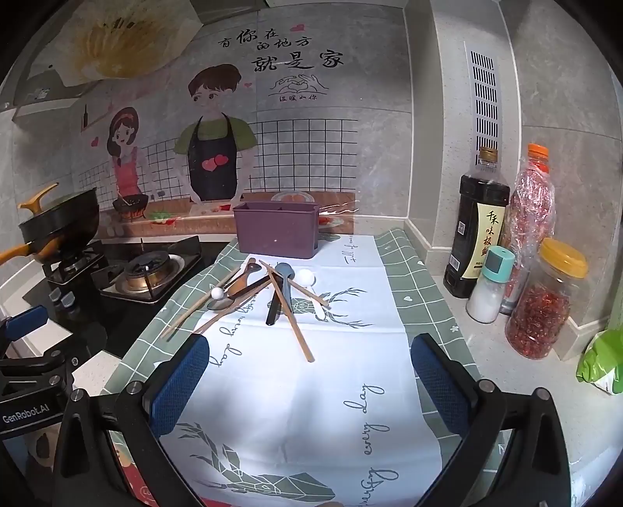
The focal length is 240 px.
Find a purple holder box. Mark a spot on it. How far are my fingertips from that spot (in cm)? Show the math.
Where the fingertips would meet: pixel (312, 331), depth ≈ 12.9 cm
Purple holder box: pixel (277, 230), depth ≈ 50.1 cm
Ahead = object depth - fingertip depth = 50.1 - 12.9 = 37.2 cm
Right of the fingertips ≈ -7.2 cm
Down from the fingertips ≈ -10.9 cm
Total distance = sqrt(ahead^2 + right^2 + down^2) = sqrt(37.2^2 + (-7.2)^2 + (-10.9)^2) = 39.4 cm
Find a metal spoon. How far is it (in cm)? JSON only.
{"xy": [220, 304], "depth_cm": 35.8}
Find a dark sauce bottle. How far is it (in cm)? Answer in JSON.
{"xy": [477, 230], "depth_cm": 31.4}
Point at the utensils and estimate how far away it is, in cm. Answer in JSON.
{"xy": [274, 309], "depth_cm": 35.3}
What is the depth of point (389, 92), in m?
0.460
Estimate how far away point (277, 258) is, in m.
0.523
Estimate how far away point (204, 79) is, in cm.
47.4
